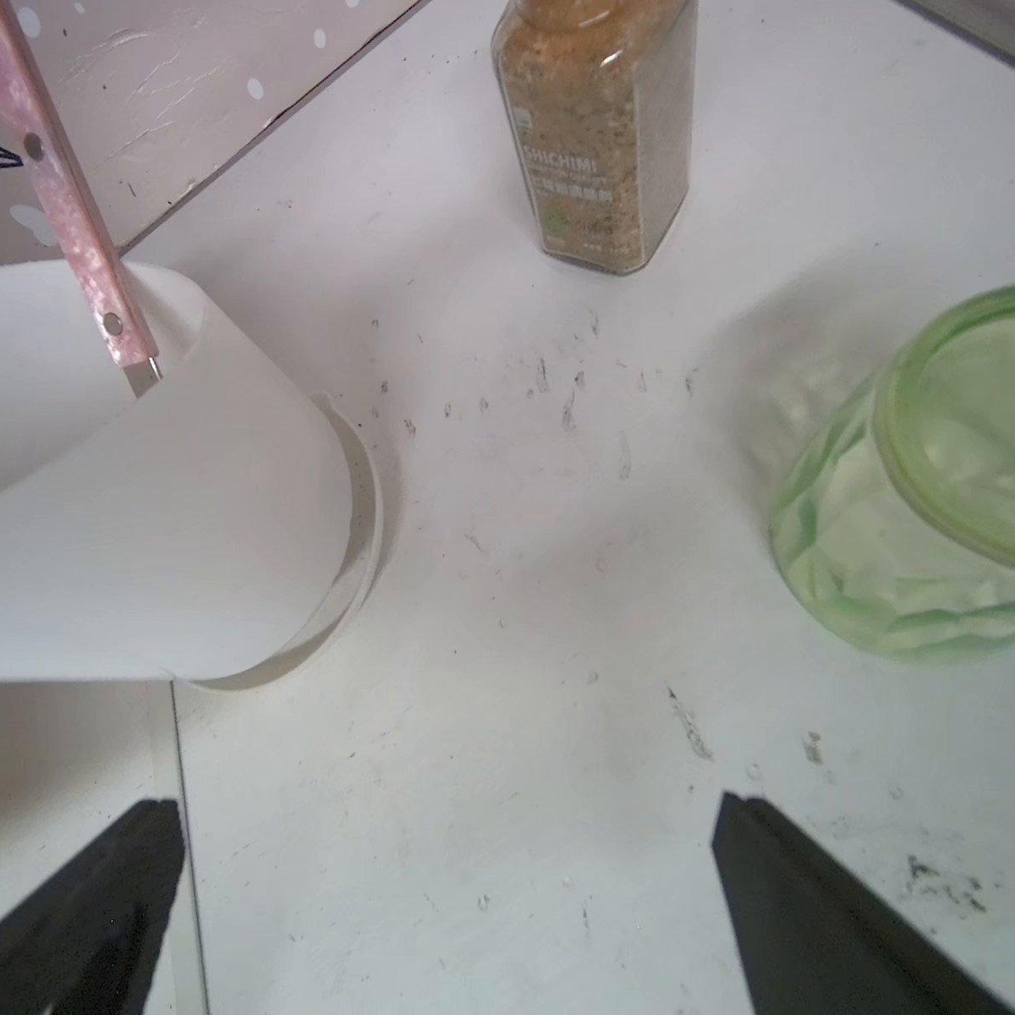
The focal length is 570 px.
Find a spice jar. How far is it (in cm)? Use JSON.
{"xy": [598, 132], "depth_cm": 17.6}
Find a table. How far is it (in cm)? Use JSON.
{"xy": [508, 570], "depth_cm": 21.4}
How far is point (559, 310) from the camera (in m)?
0.241
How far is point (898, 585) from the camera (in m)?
0.133
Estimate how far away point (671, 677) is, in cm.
18.5
